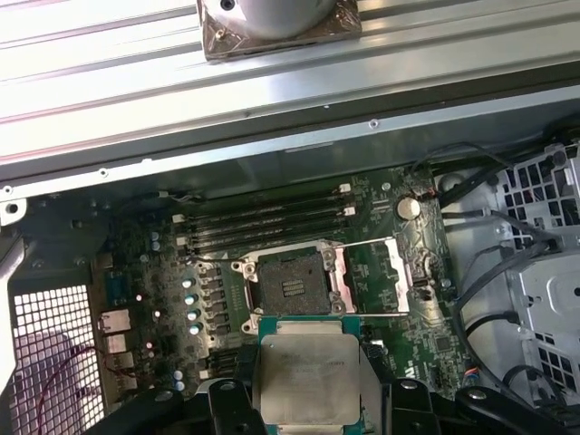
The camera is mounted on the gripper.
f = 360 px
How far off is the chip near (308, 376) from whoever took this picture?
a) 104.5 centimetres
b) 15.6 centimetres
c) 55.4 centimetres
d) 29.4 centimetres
b
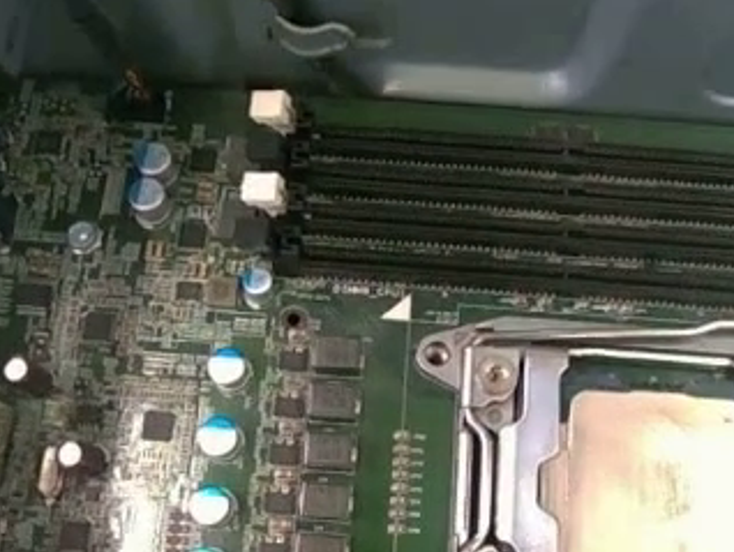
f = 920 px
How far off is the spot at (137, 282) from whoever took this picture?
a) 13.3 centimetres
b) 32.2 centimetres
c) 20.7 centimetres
c
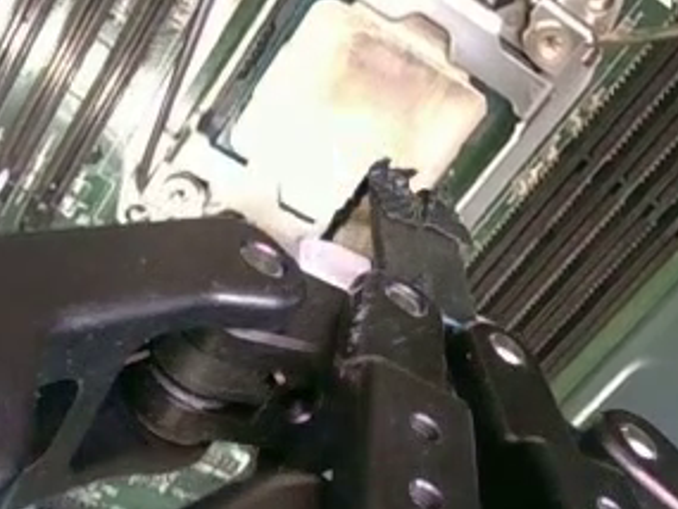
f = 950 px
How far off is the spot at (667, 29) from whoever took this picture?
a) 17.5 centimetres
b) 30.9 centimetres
a
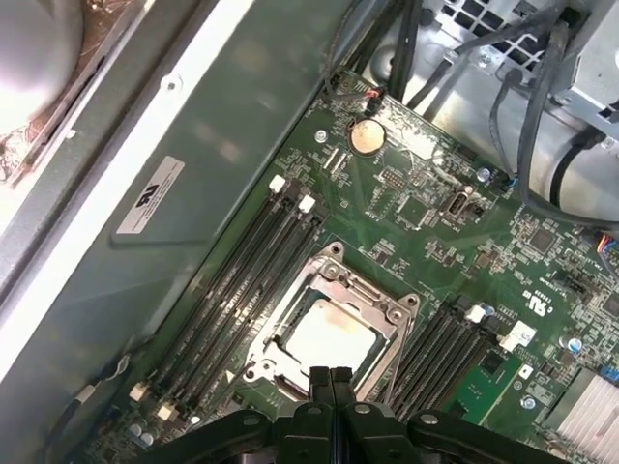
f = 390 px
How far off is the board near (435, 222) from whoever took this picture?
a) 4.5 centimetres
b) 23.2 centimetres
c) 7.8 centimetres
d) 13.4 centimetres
b
